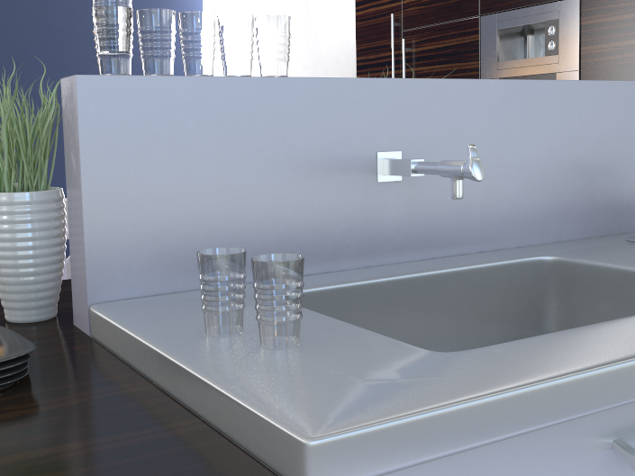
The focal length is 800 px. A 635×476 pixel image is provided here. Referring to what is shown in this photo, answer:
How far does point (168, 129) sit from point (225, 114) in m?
0.12

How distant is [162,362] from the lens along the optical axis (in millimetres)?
1068

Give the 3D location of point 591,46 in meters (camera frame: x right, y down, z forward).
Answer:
(1.51, -1.06, 4.45)

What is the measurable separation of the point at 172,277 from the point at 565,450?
75cm

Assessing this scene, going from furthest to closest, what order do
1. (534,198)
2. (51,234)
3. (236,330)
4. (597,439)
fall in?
(534,198) → (51,234) → (236,330) → (597,439)

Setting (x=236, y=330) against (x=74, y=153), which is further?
(x=74, y=153)

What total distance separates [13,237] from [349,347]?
70 centimetres

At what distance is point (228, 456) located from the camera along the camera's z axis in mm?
855

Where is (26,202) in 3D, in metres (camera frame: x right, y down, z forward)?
(-0.52, -0.06, 1.42)

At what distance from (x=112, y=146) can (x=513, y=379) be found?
2.59 ft

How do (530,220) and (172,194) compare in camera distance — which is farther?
(530,220)

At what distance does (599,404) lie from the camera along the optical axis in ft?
3.17

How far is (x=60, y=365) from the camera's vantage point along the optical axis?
1.20 meters

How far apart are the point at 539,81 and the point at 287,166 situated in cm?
70

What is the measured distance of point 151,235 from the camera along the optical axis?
1.41m

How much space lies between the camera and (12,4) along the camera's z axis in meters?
7.15

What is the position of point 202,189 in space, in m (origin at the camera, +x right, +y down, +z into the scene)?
(-0.21, -0.09, 1.46)

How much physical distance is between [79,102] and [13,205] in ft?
0.79

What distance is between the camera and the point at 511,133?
6.07 ft

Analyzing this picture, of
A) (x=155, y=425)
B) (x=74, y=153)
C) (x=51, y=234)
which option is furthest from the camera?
(x=51, y=234)

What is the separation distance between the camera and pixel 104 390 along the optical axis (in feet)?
3.54

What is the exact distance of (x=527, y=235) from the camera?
191 cm

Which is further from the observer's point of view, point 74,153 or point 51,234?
point 51,234
